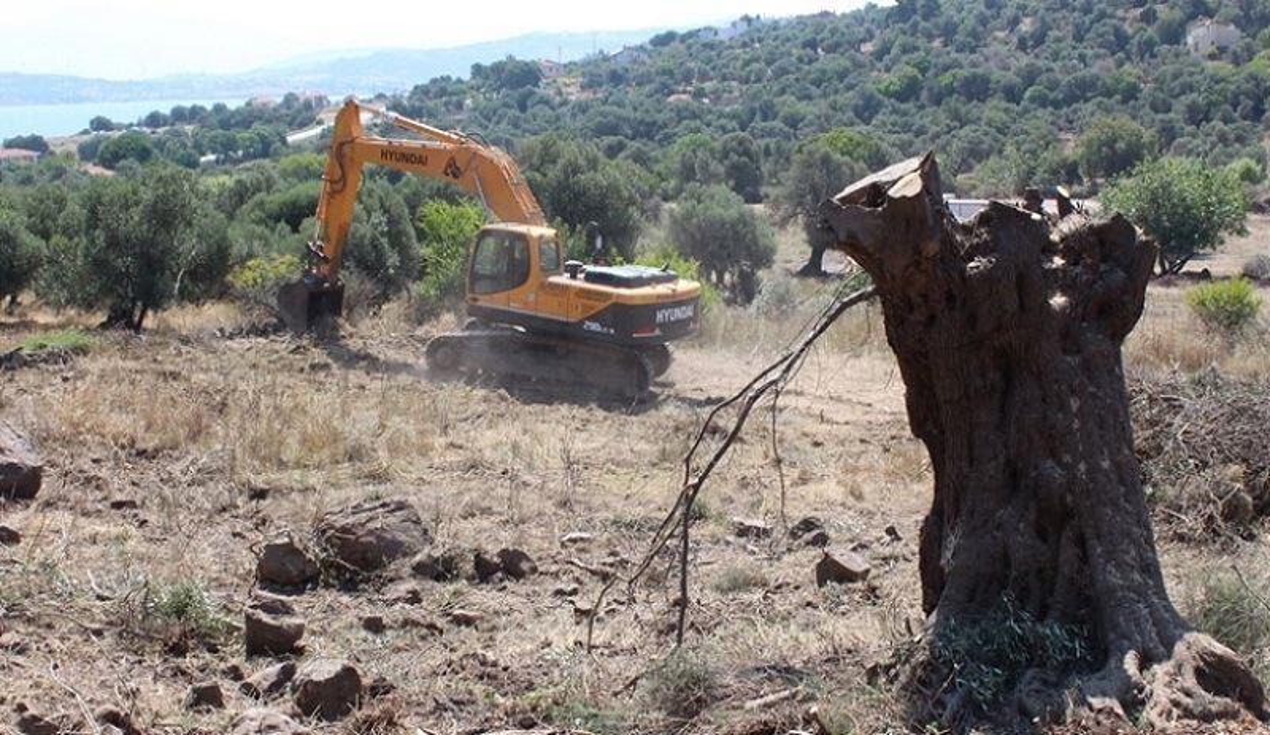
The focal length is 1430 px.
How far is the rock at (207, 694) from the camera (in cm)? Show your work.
Edge pixels: (185, 696), (224, 696)
Real size ≈ 17.3 cm
Apparent size = 224 - 185 = 39 px
Depth = focal length · real size / apparent size = 1430 · 17.3 / 39 = 634.3 cm
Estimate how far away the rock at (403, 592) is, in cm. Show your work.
Edge pixels: (383, 590), (422, 592)
Real size ≈ 22.2 cm
Apparent size = √((422 - 383)² + (592 - 590)²) = 39 px
Depth = focal length · real size / apparent size = 1430 · 22.2 / 39 = 814.0 cm
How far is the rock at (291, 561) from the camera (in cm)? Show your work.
Edge pixels: (255, 567), (320, 567)
Real size ≈ 37.4 cm
Apparent size = 320 - 255 = 65 px
Depth = focal length · real size / apparent size = 1430 · 37.4 / 65 = 822.8 cm
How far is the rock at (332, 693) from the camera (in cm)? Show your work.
Edge pixels: (294, 689), (363, 689)
Real size ≈ 30.3 cm
Apparent size = 363 - 294 = 69 px
Depth = focal length · real size / apparent size = 1430 · 30.3 / 69 = 628.0 cm
